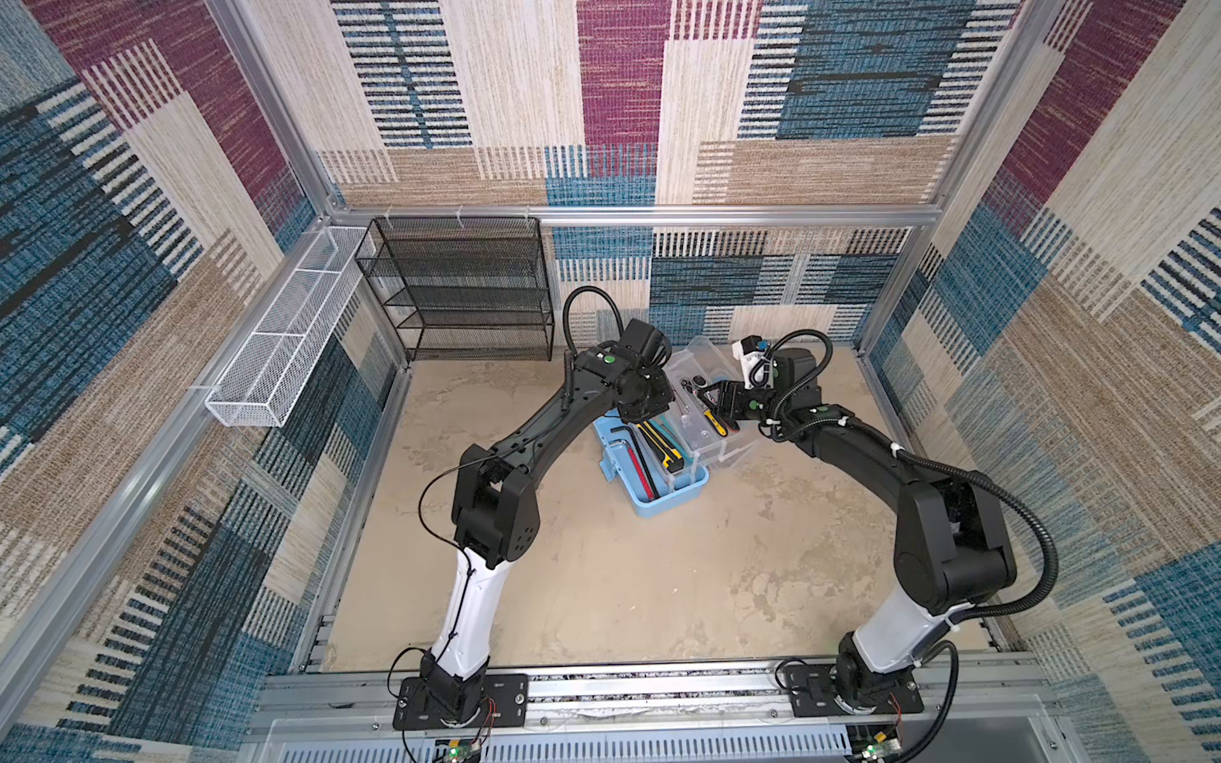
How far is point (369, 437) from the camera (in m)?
1.120
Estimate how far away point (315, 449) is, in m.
0.910
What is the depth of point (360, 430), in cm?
107.7
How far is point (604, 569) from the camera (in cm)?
87.9
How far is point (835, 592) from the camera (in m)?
0.852
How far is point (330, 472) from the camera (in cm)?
95.5
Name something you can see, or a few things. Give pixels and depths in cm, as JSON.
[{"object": "white wire mesh basket", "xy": [326, 274], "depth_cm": 89.4}, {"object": "aluminium front rail", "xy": [714, 697], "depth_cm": 76.3}, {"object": "black wire mesh shelf", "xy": [455, 288], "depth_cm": 112.6}]
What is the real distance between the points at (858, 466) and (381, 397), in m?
1.050
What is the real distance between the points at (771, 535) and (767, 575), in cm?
8.2
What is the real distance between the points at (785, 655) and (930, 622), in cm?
32.6
